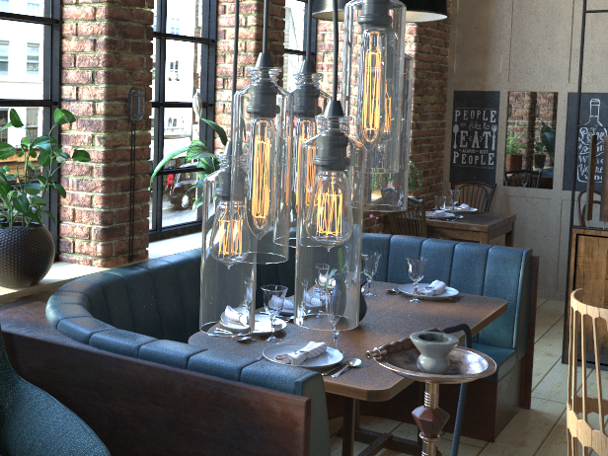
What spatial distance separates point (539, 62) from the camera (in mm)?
7031

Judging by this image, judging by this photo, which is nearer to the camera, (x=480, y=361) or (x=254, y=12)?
(x=480, y=361)

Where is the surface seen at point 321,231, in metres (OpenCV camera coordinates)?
(0.02, 0.00, 1.01)

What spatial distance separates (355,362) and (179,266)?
1105 millimetres

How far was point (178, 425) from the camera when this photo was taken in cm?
241

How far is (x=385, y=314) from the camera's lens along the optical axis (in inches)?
145

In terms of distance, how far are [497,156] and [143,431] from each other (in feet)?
17.5

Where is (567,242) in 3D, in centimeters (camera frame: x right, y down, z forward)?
(205, 10, 711)

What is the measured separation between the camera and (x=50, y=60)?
3.54m

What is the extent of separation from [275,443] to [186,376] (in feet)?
1.00

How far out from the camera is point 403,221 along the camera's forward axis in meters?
5.99

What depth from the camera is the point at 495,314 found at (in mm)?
3838

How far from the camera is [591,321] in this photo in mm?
5366

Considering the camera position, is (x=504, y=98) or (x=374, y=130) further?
(x=504, y=98)

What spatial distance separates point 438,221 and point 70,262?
3.17 m

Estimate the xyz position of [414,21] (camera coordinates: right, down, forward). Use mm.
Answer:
(446, -844, 3562)

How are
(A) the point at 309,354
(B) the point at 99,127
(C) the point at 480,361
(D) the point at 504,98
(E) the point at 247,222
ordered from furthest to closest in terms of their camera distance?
1. (D) the point at 504,98
2. (B) the point at 99,127
3. (A) the point at 309,354
4. (C) the point at 480,361
5. (E) the point at 247,222

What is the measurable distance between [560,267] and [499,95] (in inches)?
57.2

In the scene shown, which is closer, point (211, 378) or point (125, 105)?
point (211, 378)

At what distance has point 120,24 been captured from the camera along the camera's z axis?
348 cm

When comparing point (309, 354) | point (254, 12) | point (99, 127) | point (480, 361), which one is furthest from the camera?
point (254, 12)

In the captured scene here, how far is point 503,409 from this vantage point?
430 centimetres

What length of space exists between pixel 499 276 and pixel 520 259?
0.13 m
